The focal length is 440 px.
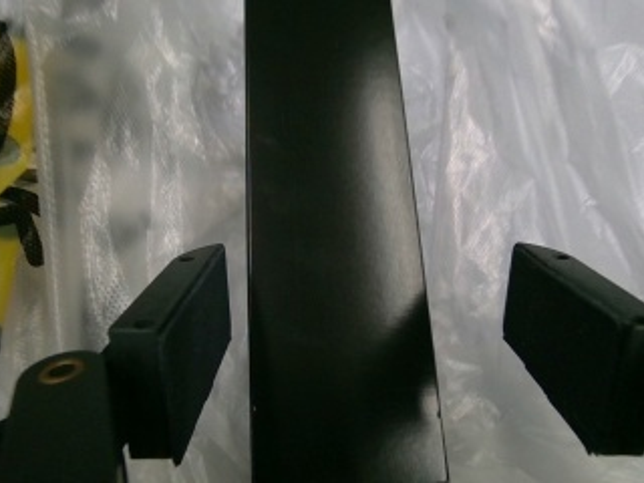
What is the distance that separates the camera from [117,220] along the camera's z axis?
0.498 feet

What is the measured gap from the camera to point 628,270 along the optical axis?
0.610 feet

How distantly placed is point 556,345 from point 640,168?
161 mm

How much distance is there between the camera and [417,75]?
7.58 inches

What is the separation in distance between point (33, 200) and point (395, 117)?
117 millimetres

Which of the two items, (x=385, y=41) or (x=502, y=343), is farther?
(x=502, y=343)

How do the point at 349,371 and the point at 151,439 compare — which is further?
the point at 349,371

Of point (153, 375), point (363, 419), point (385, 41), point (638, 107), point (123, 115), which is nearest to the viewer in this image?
point (153, 375)

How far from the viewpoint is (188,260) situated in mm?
93

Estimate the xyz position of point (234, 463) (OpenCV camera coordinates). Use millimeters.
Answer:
(-28, 71, 140)

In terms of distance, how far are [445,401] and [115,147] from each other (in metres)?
0.144

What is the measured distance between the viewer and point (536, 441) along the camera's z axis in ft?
0.474

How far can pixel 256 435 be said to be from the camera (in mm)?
105

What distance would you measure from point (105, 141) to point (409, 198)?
104 mm

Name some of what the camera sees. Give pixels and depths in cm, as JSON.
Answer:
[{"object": "box", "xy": [337, 250], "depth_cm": 11.8}]

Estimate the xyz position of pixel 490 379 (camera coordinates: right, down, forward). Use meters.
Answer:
(0.059, 0.049, 0.153)

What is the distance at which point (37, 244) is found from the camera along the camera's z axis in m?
0.139

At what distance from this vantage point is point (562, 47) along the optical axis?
198 mm
